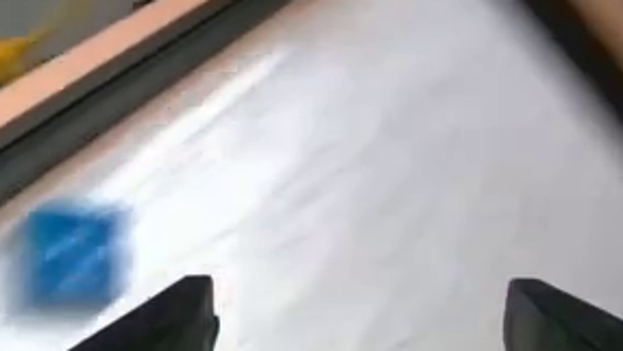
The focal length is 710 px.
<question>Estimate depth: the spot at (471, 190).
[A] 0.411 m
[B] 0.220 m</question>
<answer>A</answer>
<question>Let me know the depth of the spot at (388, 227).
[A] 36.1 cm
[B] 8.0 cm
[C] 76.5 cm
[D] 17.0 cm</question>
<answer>A</answer>
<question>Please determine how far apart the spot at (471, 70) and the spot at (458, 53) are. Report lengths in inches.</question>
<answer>0.6 in.</answer>
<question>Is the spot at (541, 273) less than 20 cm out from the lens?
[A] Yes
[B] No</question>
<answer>B</answer>
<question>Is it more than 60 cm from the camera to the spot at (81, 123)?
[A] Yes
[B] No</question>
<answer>B</answer>
